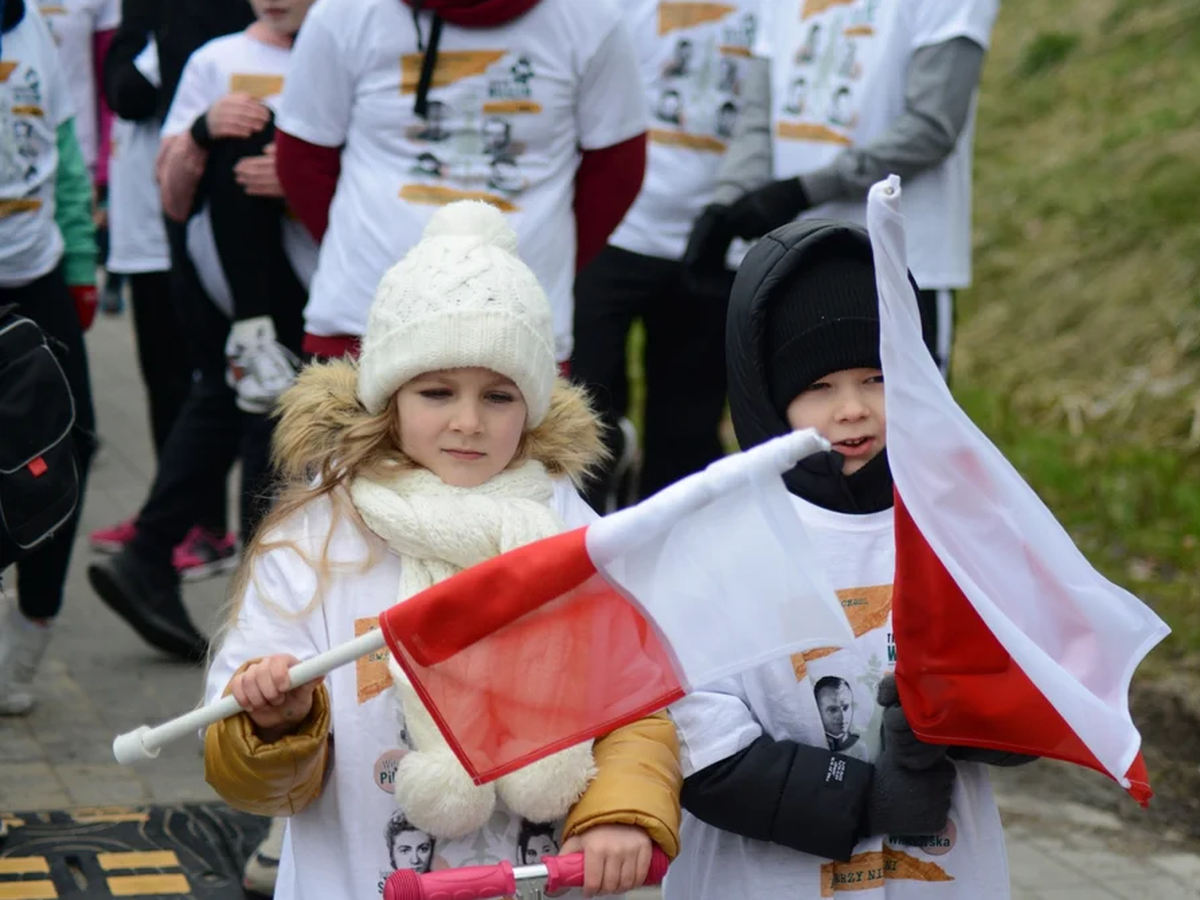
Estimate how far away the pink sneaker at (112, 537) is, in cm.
1389.8
